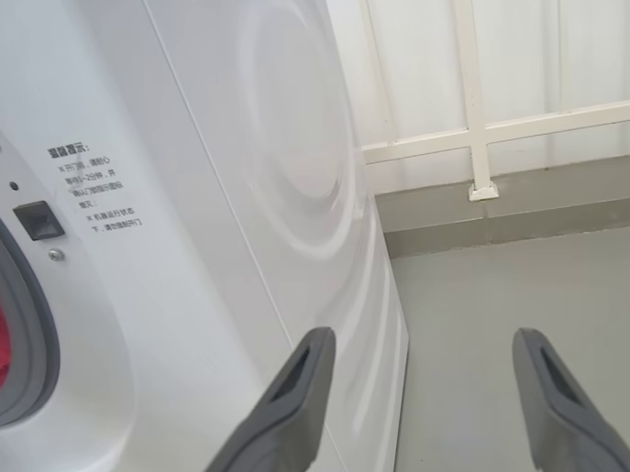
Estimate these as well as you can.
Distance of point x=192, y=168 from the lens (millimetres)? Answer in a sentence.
Measured from the camera, point x=192, y=168 is 266 millimetres away.
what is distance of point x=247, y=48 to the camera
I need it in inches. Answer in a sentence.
Measured from the camera, point x=247, y=48 is 13.5 inches away.
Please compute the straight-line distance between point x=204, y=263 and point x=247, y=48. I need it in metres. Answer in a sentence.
Point x=204, y=263 and point x=247, y=48 sit about 0.170 metres from each other.
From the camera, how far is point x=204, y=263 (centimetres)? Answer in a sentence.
The camera sees point x=204, y=263 at a depth of 26.3 centimetres.
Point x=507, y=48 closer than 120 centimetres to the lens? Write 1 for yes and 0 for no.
1
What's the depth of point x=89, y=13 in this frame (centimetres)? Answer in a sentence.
Seen from the camera, point x=89, y=13 lies at a depth of 21.7 centimetres.
